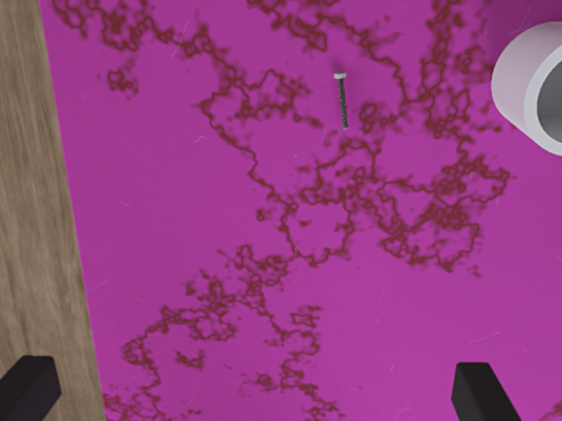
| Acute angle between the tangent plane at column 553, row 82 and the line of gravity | 90° |
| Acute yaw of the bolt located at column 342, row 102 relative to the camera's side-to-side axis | 80° |
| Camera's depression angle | 63° |
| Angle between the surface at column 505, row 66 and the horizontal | 90° |
